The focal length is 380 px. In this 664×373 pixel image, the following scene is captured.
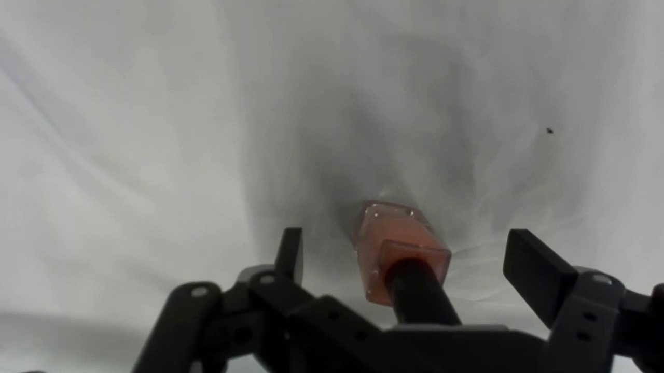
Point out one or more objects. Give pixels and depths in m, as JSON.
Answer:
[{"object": "pink-orange nail polish bottle", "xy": [404, 251], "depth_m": 0.140}]

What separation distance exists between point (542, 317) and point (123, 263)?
0.18 meters

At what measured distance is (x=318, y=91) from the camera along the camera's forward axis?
0.16m

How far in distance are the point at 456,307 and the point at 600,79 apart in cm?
12.5

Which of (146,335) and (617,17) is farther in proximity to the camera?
(146,335)

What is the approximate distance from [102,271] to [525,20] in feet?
0.71

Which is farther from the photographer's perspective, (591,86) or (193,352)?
(591,86)

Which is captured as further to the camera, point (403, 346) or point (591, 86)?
point (591, 86)

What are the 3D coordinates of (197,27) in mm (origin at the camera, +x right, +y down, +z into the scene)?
(-54, -64, 151)

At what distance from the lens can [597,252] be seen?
191mm

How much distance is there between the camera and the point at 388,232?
0.15 meters

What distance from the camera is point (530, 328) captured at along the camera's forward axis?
20.3cm

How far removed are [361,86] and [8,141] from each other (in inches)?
5.92

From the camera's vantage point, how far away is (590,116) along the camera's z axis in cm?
17.0

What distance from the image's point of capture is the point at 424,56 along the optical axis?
0.16m

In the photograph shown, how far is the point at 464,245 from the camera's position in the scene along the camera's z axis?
0.19 meters

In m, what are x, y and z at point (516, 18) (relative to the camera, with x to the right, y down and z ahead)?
(0.075, -0.070, 0.156)

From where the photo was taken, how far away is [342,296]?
190mm
